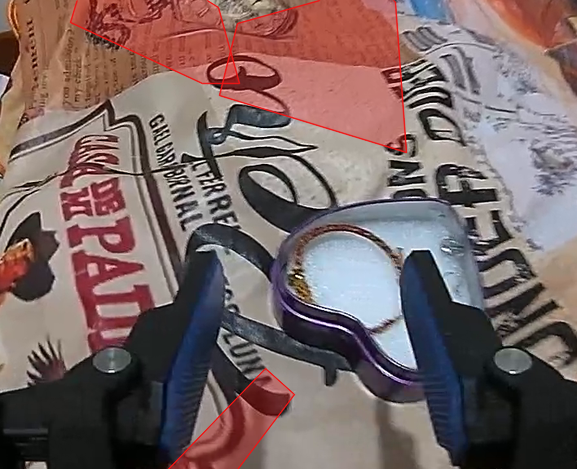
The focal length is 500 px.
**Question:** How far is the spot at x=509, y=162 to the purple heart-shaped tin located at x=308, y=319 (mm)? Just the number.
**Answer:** 187

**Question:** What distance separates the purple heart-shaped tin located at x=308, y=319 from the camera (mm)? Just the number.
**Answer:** 223

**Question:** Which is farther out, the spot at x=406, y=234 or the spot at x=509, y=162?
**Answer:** spot at x=509, y=162

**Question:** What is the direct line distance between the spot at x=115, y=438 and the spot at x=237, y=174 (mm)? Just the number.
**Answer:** 222

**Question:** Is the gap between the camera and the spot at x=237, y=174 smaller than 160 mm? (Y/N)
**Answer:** N.

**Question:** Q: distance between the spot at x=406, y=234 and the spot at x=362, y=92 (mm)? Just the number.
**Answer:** 144

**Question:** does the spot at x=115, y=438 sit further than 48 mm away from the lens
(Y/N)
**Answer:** Y.

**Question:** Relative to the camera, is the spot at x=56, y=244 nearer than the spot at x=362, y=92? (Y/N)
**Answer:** Y.

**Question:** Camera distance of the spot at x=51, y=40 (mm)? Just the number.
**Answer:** 435

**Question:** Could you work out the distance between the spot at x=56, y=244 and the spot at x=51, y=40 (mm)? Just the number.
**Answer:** 289

